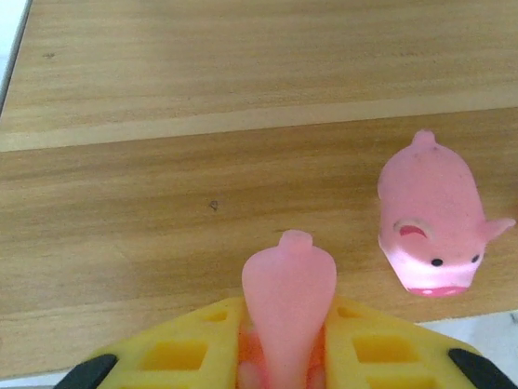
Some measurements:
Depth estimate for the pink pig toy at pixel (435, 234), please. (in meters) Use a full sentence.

The picture puts the pink pig toy at pixel (435, 234) at a depth of 0.105 metres.

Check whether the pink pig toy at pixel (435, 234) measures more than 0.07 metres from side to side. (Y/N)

N

